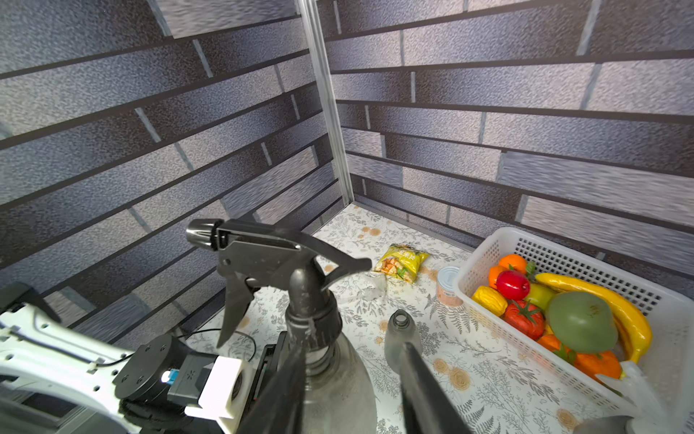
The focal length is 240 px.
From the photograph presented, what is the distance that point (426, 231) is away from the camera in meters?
0.840

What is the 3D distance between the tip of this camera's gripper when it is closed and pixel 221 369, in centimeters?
14.2

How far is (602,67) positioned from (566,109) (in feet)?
0.234

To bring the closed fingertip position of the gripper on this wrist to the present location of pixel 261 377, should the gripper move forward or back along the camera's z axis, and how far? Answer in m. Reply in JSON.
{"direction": "forward", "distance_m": 0.150}

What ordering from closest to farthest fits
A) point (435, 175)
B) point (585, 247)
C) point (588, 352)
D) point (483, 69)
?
1. point (588, 352)
2. point (483, 69)
3. point (585, 247)
4. point (435, 175)

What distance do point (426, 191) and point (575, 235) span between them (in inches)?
14.84

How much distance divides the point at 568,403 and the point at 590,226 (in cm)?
34.0

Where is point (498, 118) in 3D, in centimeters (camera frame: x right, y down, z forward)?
(33.7, -21.3, 55.1)

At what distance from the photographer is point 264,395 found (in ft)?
0.230

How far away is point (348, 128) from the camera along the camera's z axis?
2.888ft

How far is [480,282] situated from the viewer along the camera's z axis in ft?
2.012

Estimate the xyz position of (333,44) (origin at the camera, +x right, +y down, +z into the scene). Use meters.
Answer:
(-0.051, -0.495, 0.737)

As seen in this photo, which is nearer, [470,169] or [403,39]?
[403,39]

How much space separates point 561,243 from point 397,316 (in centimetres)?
46.2

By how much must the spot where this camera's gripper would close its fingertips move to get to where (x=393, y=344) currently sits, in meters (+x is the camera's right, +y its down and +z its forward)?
(0.084, 0.178, 0.380)

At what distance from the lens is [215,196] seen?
2.242 feet

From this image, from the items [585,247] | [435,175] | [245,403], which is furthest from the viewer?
[435,175]

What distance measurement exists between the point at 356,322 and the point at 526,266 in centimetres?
44.3

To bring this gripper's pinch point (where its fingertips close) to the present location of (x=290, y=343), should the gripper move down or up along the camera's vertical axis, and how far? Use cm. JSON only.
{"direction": "down", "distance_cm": 7.0}

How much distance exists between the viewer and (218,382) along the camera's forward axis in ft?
0.580

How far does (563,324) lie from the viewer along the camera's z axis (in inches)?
17.02

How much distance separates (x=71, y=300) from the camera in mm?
529

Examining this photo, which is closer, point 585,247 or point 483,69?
point 483,69

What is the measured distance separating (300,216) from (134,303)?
52.6 centimetres

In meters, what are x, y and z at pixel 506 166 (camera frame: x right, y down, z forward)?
(0.380, -0.118, 0.591)

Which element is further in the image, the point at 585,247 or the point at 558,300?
the point at 585,247

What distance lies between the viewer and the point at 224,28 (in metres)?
0.584
